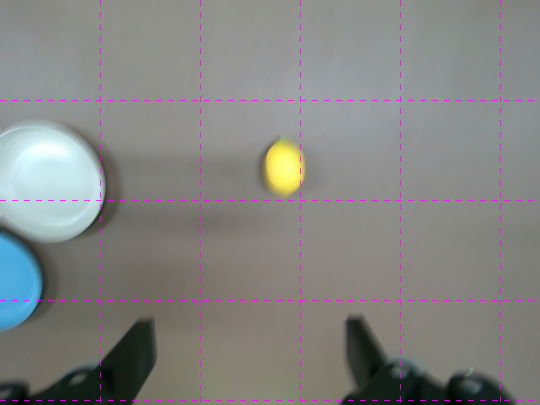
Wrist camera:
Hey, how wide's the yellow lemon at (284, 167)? Roughly 6.5 centimetres.
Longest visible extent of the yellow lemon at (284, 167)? Roughly 9.1 centimetres.
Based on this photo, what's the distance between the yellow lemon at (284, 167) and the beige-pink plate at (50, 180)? Roughly 39.6 centimetres.
